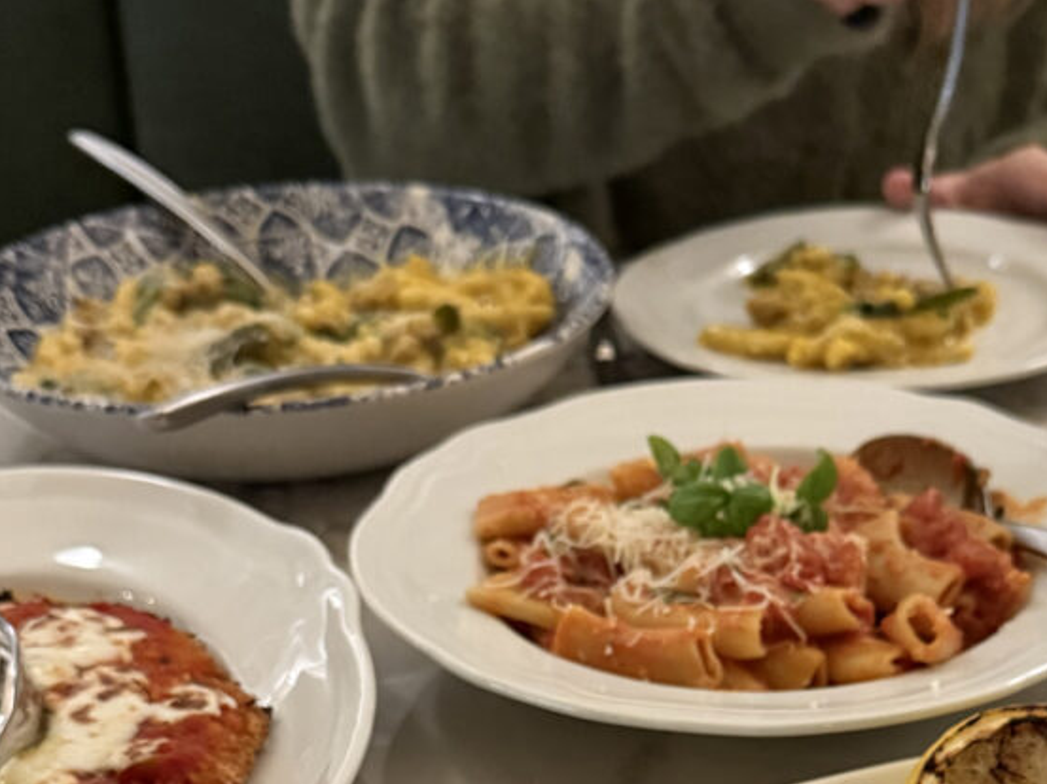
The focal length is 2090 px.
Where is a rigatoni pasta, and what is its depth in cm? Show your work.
Location: (745, 570)
Edge pixels: (485, 559), (1027, 586)
Size in the image = sqrt((1027 - 485)**2 + (586 - 559)**2) = 543 px
Actual size ~ 17.3 cm
Distance = focal length * actual size / size in the image = 2090 * 17.3 / 543 = 66.6 cm
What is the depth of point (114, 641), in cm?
63.9
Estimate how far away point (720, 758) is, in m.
0.639
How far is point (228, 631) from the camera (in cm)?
66.1
